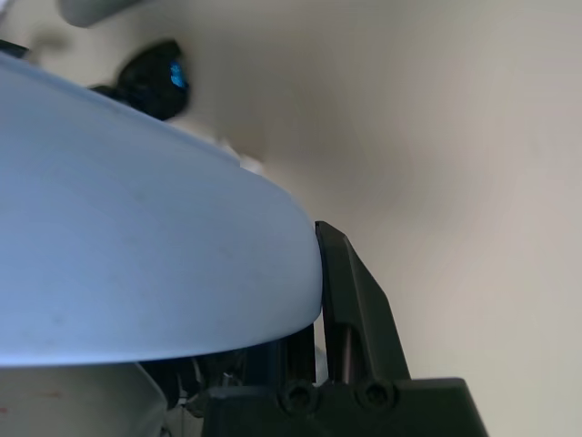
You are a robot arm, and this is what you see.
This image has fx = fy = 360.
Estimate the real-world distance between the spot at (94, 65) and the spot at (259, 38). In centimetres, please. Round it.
About 20 centimeters
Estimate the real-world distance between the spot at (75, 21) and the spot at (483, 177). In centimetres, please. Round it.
About 39 centimeters
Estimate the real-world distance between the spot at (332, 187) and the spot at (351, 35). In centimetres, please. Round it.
About 9 centimeters
